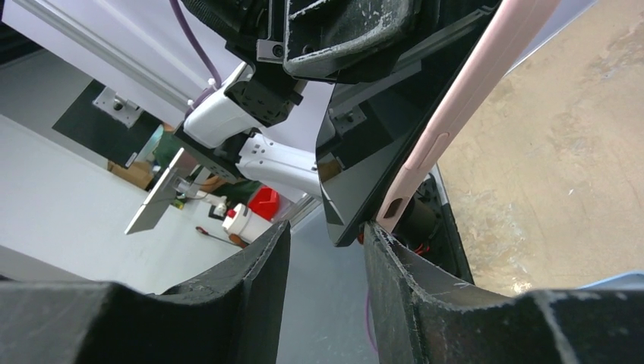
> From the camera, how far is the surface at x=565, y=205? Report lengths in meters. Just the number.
0.37
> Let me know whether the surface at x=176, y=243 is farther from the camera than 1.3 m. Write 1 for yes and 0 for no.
1
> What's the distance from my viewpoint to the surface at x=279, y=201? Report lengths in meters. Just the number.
1.33
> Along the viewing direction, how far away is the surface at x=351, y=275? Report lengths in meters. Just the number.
0.60
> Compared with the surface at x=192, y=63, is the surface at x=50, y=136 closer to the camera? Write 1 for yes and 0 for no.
0
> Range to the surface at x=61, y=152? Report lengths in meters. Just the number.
2.55
